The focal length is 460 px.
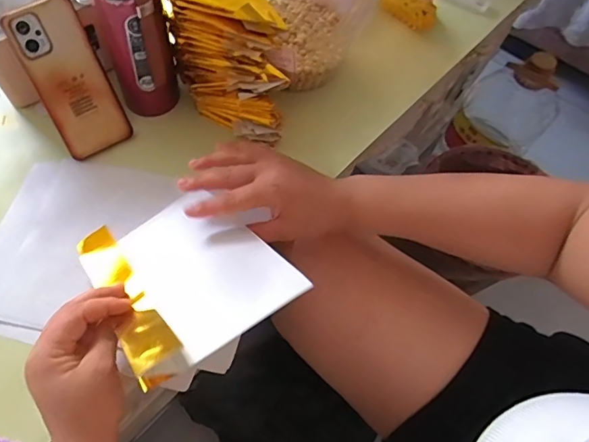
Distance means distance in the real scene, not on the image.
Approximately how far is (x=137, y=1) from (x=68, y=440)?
36.5cm

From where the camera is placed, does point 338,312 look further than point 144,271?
Yes

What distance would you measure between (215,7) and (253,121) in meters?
0.13

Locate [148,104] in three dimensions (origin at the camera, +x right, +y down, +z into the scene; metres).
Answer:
(-0.170, -0.136, 0.515)

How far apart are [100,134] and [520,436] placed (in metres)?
0.47

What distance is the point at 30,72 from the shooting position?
0.45 meters

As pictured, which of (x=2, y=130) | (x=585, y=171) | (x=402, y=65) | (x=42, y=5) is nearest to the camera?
(x=42, y=5)

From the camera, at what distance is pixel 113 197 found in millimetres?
480

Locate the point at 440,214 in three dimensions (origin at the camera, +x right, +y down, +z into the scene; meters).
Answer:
(0.128, -0.006, 0.434)

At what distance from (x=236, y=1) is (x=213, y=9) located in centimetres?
2.1

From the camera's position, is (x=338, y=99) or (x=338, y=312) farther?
(x=338, y=99)

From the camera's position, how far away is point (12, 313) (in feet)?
1.35

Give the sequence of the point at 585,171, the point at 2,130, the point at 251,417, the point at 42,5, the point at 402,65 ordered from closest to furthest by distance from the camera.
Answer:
1. the point at 42,5
2. the point at 2,130
3. the point at 402,65
4. the point at 251,417
5. the point at 585,171

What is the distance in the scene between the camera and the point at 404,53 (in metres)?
0.61

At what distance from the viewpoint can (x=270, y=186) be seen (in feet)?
1.33

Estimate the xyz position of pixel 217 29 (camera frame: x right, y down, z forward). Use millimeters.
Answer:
(-73, -180, 422)

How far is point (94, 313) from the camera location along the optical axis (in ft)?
1.15

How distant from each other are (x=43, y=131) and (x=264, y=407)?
504 mm

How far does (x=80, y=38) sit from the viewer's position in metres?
0.47

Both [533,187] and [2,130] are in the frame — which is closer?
[533,187]

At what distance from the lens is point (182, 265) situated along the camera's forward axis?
16.07 inches

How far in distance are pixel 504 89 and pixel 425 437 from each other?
27.20 inches

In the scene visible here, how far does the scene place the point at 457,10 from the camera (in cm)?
65.0
